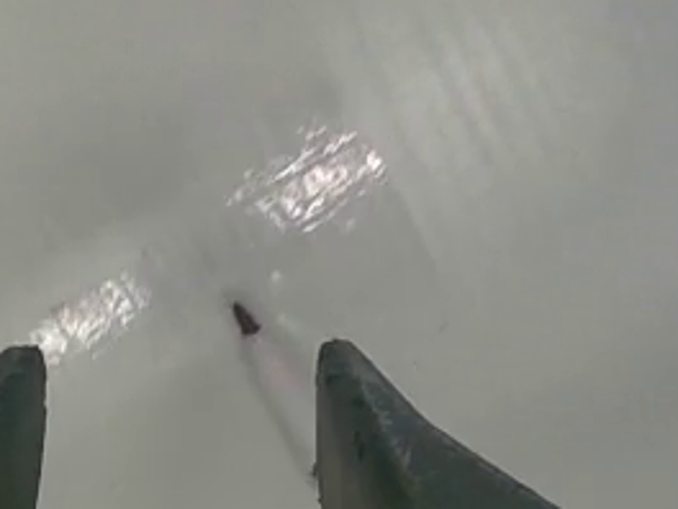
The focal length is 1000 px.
Judging by depth only, is the point at 638,425 nearer to the viewer than the point at 258,314? Answer yes or no. No.
Judging by depth only, is the point at 350,471 nearer to the viewer than the point at 556,65? Answer yes or no. Yes.
Judging by depth only, is the point at 16,415 nearer to the viewer than the point at 314,294? Answer yes or no. Yes.
Report the depth value at the point at 347,176. It's 19.8 cm away.
How far do you reckon the point at 258,314 is from the point at 16,415? About 9.0 cm, straight-line.
